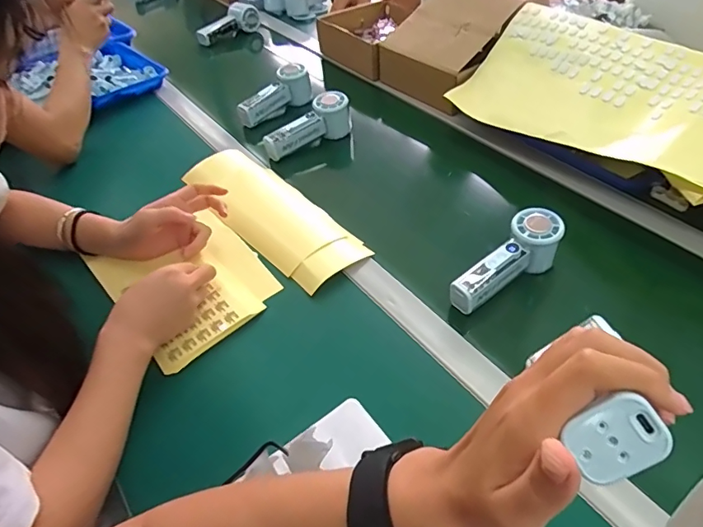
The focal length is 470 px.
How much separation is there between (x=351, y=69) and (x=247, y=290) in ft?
1.94

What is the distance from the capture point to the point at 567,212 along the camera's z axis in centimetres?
75.1

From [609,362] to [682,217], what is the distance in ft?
1.74

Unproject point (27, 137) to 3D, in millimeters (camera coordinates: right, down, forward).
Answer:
(-492, -193, 746)

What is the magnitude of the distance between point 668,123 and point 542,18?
29.2 centimetres

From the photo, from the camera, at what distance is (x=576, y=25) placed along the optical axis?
700mm

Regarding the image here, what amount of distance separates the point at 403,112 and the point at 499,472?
782 millimetres

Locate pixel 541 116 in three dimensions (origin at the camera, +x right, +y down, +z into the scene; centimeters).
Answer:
(27.3, -21.1, 66.0)

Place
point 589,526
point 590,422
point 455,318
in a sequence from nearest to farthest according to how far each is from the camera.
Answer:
point 590,422 < point 589,526 < point 455,318

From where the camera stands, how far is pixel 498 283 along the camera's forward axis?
1.713ft

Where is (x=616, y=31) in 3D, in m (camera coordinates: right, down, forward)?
(0.396, -0.347, 0.681)

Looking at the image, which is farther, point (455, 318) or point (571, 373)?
point (455, 318)

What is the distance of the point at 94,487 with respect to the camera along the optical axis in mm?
407

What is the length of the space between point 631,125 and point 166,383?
2.055ft

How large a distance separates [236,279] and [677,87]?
2.021ft

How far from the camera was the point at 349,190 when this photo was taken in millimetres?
887

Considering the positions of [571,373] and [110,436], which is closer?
[571,373]

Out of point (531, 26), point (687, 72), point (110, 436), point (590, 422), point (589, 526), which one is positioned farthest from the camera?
point (531, 26)

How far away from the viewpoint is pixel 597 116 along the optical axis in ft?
2.00

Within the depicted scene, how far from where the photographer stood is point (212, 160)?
725 mm

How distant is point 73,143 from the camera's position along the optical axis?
0.79 metres

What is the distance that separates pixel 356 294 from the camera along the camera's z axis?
0.55 meters

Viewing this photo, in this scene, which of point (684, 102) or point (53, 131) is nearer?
point (684, 102)
